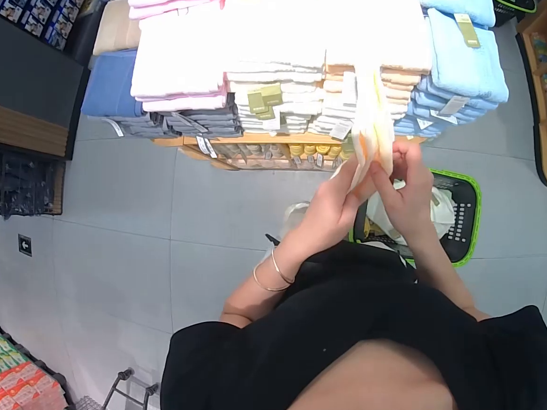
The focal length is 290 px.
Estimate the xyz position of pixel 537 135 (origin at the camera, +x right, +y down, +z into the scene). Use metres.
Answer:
(1.664, -0.435, 1.227)

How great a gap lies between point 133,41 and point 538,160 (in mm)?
2132

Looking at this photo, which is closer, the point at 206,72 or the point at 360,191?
the point at 360,191

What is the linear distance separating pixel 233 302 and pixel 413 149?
1.085ft

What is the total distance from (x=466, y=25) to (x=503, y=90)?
15.3 centimetres

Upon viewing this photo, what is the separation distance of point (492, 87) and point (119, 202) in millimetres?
2062

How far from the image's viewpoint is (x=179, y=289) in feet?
5.36

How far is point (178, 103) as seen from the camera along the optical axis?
568mm

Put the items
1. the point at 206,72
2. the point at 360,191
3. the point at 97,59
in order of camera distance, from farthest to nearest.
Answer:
the point at 97,59, the point at 206,72, the point at 360,191

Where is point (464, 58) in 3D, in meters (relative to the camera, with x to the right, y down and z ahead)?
(0.350, -0.274, 0.402)

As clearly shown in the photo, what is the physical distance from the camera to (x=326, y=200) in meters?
0.32

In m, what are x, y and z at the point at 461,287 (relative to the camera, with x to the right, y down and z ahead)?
(0.272, 0.126, 0.349)

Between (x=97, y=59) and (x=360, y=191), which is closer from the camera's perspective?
(x=360, y=191)

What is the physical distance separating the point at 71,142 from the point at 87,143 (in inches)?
9.37

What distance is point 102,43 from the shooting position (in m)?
0.60

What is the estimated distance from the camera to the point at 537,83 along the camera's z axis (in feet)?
3.87

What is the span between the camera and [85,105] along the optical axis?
60.3 centimetres

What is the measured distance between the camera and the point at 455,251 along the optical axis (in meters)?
1.06

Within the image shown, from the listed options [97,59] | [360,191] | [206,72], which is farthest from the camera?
[97,59]

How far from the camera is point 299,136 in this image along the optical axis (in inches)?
32.95

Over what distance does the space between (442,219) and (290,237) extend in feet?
3.39

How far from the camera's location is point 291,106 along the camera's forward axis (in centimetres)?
60.3
